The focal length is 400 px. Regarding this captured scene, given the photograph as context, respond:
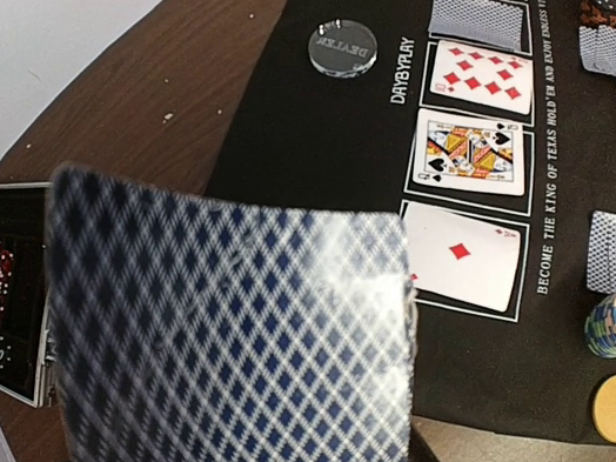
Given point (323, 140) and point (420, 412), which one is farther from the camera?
point (323, 140)

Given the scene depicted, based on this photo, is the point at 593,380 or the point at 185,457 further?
the point at 593,380

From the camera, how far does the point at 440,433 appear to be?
230mm

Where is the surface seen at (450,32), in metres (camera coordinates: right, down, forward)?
(0.127, -0.176, 0.305)

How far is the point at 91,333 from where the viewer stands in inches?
1.67

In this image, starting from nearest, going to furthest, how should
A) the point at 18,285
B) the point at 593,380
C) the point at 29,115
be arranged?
the point at 593,380
the point at 18,285
the point at 29,115

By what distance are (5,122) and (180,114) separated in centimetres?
26.9

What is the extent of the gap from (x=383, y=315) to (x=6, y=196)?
44.5 centimetres

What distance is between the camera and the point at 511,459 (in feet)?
0.698

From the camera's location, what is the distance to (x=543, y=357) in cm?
22.4

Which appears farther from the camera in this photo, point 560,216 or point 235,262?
point 560,216

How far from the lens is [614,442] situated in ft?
0.601

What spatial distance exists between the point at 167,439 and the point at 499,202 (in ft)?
0.889

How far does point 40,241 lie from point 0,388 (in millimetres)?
148

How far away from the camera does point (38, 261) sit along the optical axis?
321mm

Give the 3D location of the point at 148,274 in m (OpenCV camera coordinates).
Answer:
(-0.020, 0.006, 0.047)

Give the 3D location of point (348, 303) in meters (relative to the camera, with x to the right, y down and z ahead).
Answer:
(0.006, 0.011, 0.060)

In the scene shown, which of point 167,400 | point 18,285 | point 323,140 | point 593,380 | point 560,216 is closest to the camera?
point 167,400

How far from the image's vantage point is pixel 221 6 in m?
0.383

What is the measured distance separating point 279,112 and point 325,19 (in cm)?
11.1

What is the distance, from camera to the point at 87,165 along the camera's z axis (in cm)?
35.8

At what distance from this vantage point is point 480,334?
0.237m

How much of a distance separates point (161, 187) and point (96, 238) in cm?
30.5
